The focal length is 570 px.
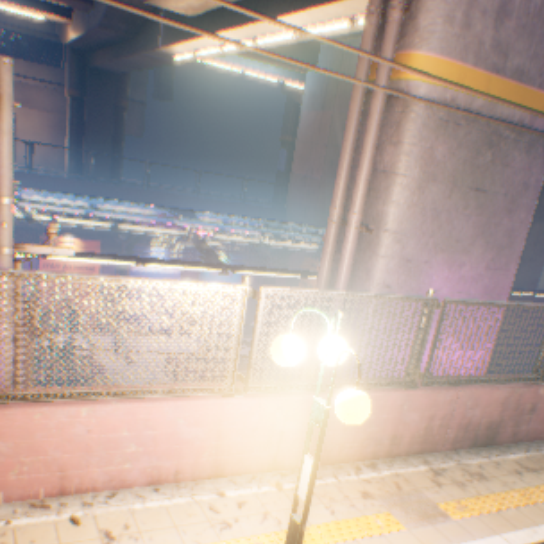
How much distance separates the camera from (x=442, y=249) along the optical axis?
353 inches

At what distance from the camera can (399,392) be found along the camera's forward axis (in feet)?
23.2

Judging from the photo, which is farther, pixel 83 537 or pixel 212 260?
pixel 212 260

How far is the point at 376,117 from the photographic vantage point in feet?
27.6

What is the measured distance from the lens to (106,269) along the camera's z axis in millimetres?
28467

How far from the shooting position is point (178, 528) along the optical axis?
524 centimetres

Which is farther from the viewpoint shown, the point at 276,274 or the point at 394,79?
the point at 276,274

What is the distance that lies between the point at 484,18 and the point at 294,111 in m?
33.7

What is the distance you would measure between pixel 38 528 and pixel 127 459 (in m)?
1.04

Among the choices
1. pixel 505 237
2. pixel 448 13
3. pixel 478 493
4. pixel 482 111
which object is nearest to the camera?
pixel 478 493

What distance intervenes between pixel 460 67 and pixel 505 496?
226 inches

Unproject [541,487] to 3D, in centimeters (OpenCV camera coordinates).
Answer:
(364, 291, 713)

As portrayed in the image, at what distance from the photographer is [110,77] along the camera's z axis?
35587 mm

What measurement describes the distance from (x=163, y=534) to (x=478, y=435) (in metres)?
4.96

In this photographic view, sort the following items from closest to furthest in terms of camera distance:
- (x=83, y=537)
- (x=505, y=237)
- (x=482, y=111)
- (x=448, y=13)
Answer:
1. (x=83, y=537)
2. (x=448, y=13)
3. (x=482, y=111)
4. (x=505, y=237)

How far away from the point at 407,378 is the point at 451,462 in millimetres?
1462

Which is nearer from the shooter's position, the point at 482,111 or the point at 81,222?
the point at 482,111

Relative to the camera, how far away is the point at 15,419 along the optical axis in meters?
5.12

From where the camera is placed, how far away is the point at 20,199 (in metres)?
20.0

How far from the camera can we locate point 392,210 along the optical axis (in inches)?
335

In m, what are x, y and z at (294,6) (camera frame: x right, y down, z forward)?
(0.53, -5.36, 13.26)

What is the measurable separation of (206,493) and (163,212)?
636 inches

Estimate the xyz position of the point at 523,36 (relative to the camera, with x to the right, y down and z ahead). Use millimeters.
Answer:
(3554, -3189, 8597)
